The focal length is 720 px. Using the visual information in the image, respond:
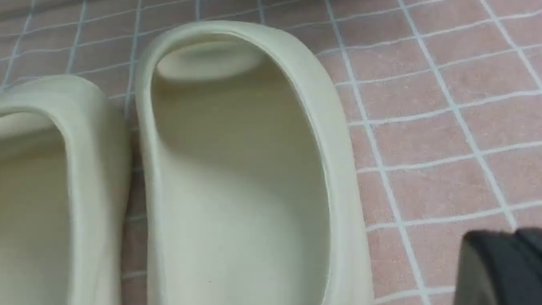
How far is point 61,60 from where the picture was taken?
0.533 metres

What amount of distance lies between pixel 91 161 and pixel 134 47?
7.91 inches

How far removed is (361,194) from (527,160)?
3.29 inches

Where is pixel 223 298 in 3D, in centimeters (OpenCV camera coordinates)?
(-2.1, 6.4, 31.9)

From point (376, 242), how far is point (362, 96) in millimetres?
115

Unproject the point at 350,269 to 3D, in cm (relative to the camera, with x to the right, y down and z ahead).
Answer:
(3.2, 4.8, 30.5)

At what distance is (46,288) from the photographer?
0.344 m

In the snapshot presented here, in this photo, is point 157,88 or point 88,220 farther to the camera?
point 157,88

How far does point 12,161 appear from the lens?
1.330 feet

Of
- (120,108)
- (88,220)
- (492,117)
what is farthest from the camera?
(120,108)

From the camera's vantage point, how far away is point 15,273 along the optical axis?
13.90 inches

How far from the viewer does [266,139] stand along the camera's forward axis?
392mm

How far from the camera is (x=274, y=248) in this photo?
0.338 meters

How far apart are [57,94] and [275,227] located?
12.9 centimetres

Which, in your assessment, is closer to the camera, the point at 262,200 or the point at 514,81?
the point at 262,200

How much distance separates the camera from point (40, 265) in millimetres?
356

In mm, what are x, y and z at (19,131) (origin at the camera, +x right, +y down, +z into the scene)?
(-142, -12, 402)

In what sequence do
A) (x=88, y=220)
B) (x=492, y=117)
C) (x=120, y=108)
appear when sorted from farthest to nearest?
1. (x=120, y=108)
2. (x=492, y=117)
3. (x=88, y=220)

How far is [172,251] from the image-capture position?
0.323 meters

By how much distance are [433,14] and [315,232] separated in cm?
21.9

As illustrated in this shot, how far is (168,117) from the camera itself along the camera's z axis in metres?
0.403

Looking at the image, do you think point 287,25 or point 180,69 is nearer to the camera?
point 180,69

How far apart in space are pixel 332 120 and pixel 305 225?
5.5 centimetres
